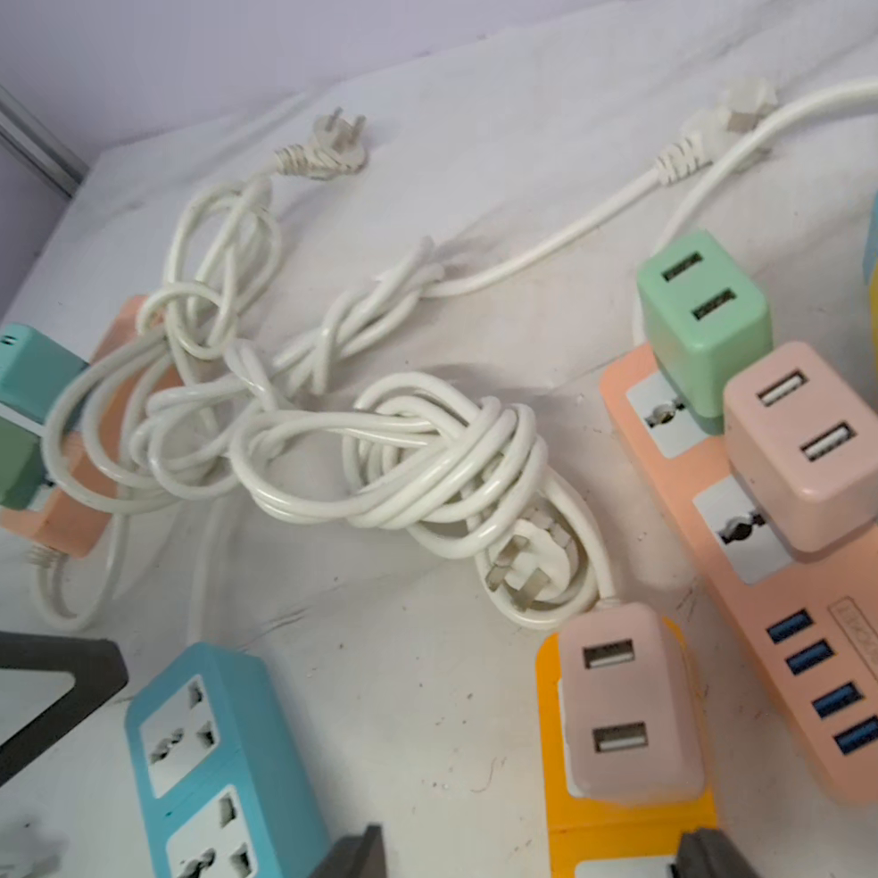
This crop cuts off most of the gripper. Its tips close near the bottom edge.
Prompt: Where's the plug at x=810, y=443 relative to the claw, left or right? Tell me briefly.
Response: Easy: right.

Prompt: The plug at x=810, y=443 — depth? Tell me briefly.
Response: 5.8 in or so.

